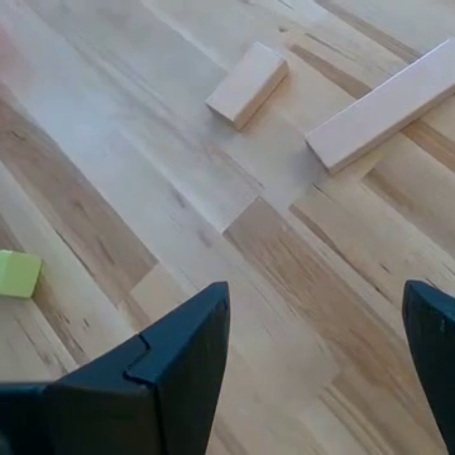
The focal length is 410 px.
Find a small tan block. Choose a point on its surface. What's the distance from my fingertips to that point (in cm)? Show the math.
Where the fingertips would meet: pixel (321, 297), depth: about 10.9 cm
Small tan block: pixel (247, 86), depth: about 29.3 cm
Forward = object depth - fingertip depth = 29.3 - 10.9 = 18.4 cm
Right of the fingertips: about -3.5 cm
Down from the fingertips: about -12.0 cm
Distance = sqrt(forward^2 + right^2 + down^2) = sqrt(18.4^2 + (-3.5)^2 + (-12.0)^2) = 22.2 cm
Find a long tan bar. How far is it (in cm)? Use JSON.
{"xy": [391, 104], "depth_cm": 27.0}
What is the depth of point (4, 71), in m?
0.365
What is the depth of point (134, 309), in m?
0.281
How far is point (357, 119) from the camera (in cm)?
27.1
